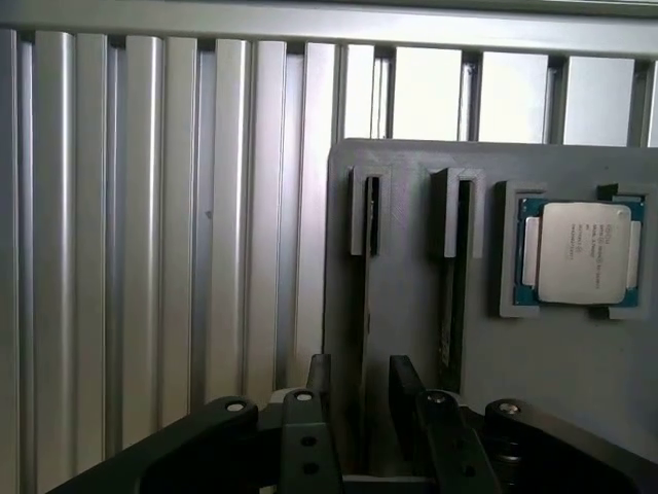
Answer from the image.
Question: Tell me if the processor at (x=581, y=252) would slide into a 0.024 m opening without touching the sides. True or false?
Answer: false

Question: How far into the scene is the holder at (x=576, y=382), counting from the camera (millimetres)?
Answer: approx. 184 mm

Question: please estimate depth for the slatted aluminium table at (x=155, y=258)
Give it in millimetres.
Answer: approx. 188 mm

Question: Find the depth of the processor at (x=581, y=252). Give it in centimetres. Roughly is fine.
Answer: approx. 17 cm

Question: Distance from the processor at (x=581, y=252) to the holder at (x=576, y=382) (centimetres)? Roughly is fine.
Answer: approx. 6 cm

